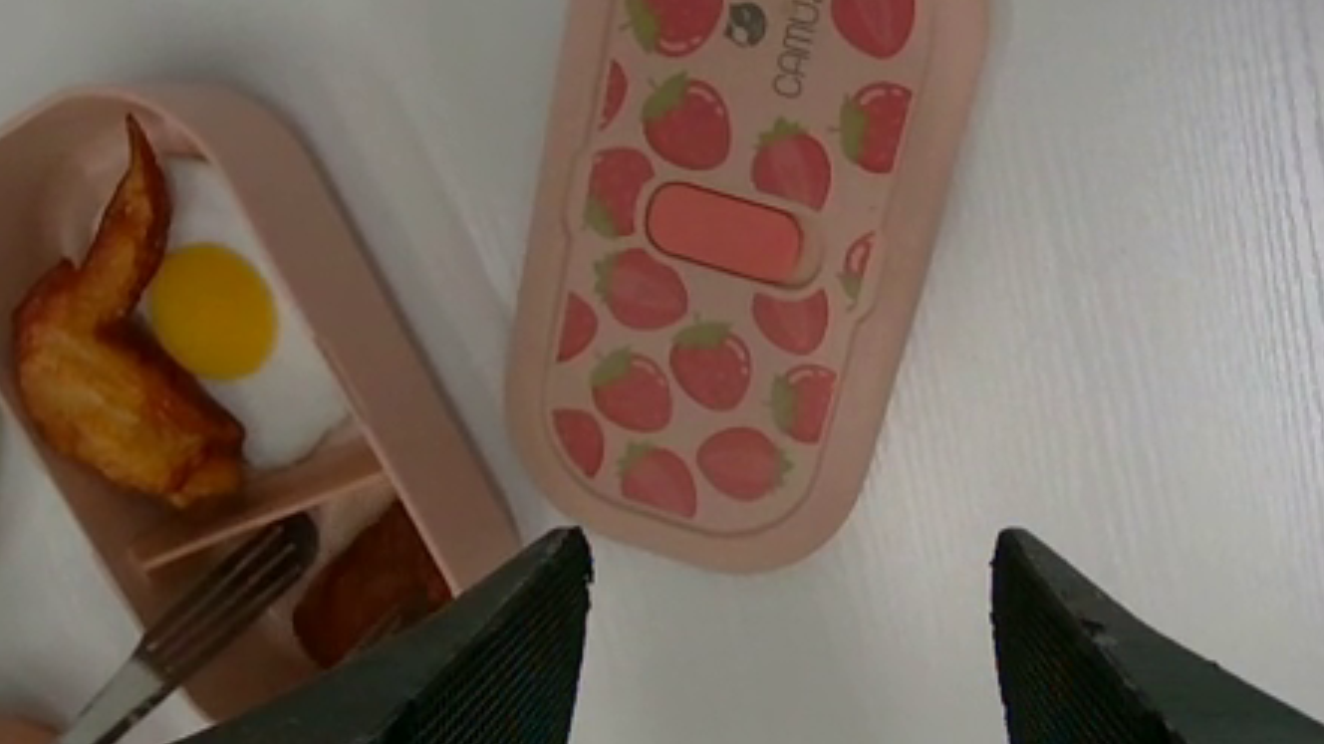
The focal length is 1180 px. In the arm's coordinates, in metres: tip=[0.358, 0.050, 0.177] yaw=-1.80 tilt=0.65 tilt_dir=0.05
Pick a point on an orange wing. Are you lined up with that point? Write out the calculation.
Orange wing: pixel (103, 389)
Going straight down, the gripper lands at: (914, 315)
Error right in the picture ≈ -0.224 m
Error up in the picture ≈ -0.028 m
Picture right, in the arm's axes = (cos(yaw), sin(yaw)) = (cos(-1.80), sin(-1.80)) = (-0.227, -0.974)
Picture up, in the arm's axes = (-sin(yaw), cos(yaw)) = (0.974, -0.227)
Move = error right * picture right + error up * picture up = -0.224 * (-0.227, -0.974) + (-0.028) * (0.974, -0.227) = (0.024, 0.225) m
Goal = tip + move = (0.358, 0.050) + (0.024, 0.225) = (0.382, 0.275) m
Length of the move = sqrt(0.024^2 + 0.225^2) = 0.226 m
Lined up (within 0.02 m)? 0.226 >= 0.02, so no
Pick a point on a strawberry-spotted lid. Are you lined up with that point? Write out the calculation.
Strawberry-spotted lid: pixel (781, 13)
Going straight down, the gripper lands at: (914, 315)
Error right in the picture ≈ -0.034 m
Error up in the picture ≈ 0.073 m
Picture right, in the arm's axes = (cos(yaw), sin(yaw)) = (cos(-1.80), sin(-1.80)) = (-0.227, -0.974)
Picture up, in the arm's axes = (-sin(yaw), cos(yaw)) = (0.974, -0.227)
Move = error right * picture right + error up * picture up = -0.034 * (-0.227, -0.974) + 0.073 * (0.974, -0.227) = (0.079, 0.017) m
Goal = tip + move = (0.358, 0.050) + (0.079, 0.017) = (0.437, 0.067) m
Length of the move = sqrt(0.079^2 + 0.017^2) = 0.081 m
Lined up (within 0.02 m)? 0.081 >= 0.02, so no
